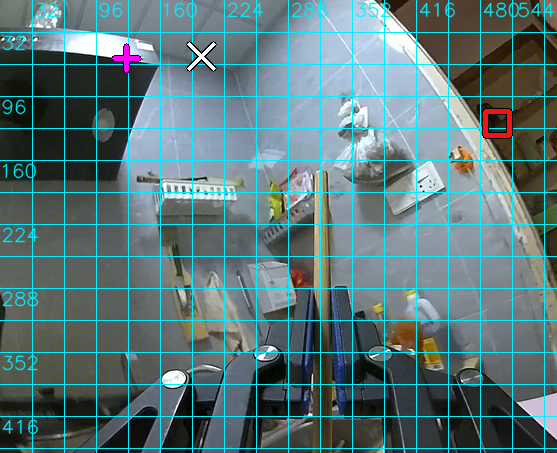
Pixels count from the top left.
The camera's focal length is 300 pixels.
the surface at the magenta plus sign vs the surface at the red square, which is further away surface at the red square
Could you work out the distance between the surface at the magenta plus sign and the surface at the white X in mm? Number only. 992
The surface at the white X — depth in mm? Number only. 1313
